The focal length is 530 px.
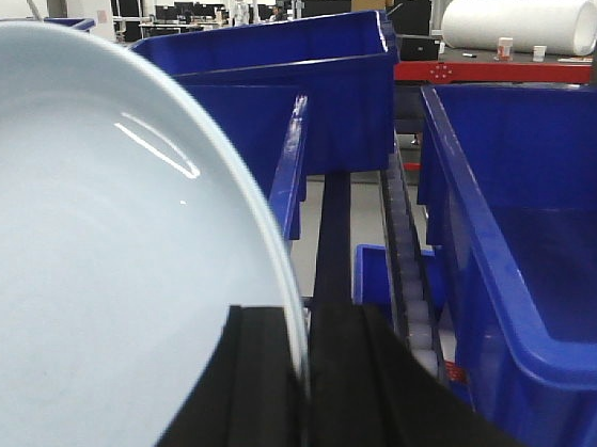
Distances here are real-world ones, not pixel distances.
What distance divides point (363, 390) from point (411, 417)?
0.011 meters

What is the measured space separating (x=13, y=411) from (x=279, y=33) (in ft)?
3.030

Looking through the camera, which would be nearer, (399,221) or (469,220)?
(469,220)

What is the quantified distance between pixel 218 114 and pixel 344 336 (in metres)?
0.636

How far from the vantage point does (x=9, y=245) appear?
159mm

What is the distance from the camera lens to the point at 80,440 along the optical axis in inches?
6.02

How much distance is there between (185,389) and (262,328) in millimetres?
52

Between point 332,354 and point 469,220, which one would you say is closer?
point 332,354

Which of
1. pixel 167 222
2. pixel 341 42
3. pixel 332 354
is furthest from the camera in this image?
pixel 341 42

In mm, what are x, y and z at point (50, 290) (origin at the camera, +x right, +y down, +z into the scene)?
(-72, 20, 156)

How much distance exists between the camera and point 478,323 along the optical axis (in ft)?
1.366

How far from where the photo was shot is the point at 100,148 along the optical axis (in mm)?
152

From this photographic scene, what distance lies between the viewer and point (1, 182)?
0.521ft

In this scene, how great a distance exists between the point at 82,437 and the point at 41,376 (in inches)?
0.86

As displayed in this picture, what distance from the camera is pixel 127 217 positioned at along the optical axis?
0.151m

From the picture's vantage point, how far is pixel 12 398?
0.519 ft

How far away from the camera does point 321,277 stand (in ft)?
1.919

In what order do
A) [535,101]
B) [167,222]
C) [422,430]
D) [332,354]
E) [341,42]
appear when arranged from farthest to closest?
[341,42] → [535,101] → [167,222] → [332,354] → [422,430]

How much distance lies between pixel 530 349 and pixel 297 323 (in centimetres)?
21.0

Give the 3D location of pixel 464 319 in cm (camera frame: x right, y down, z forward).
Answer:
(14.0, 8.1, 45.5)

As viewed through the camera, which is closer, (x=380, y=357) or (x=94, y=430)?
(x=380, y=357)

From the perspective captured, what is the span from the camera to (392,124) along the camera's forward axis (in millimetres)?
754

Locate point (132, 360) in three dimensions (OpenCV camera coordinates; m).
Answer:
(-0.046, 0.038, 0.150)
